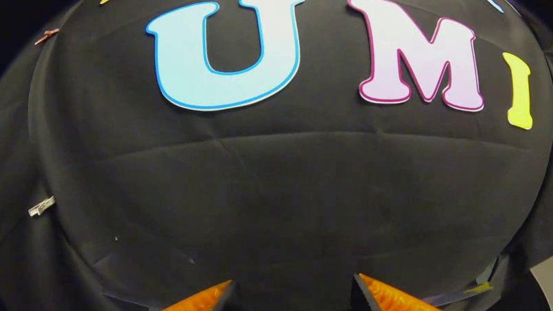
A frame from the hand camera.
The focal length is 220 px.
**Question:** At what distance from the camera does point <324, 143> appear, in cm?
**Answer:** 43.9

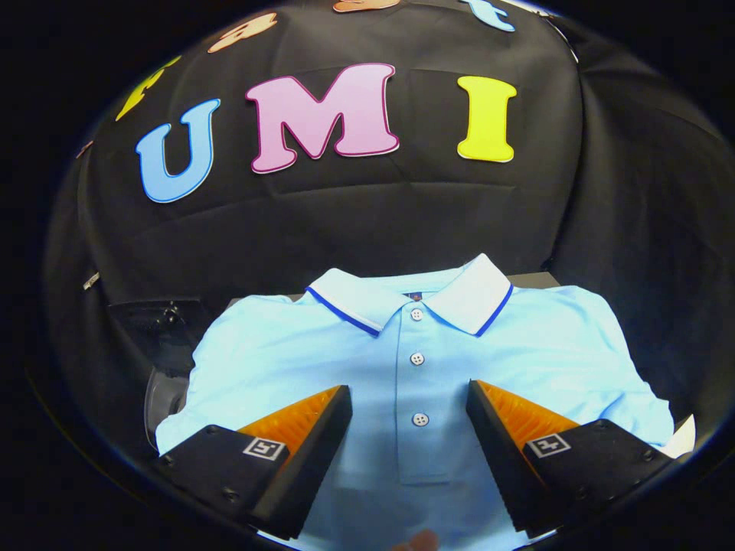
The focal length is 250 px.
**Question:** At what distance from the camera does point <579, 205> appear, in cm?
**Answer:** 53.2

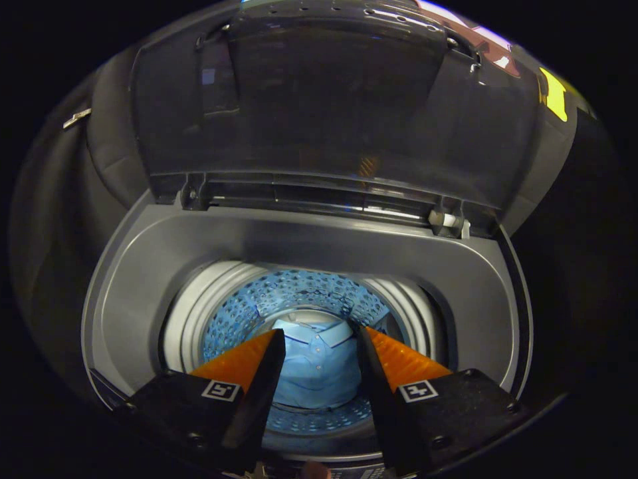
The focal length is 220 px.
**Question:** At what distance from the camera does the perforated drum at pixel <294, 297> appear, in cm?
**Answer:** 19.6

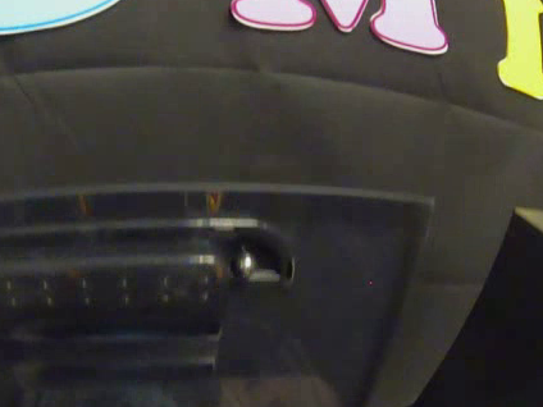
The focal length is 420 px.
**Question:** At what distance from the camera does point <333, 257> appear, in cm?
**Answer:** 22.7

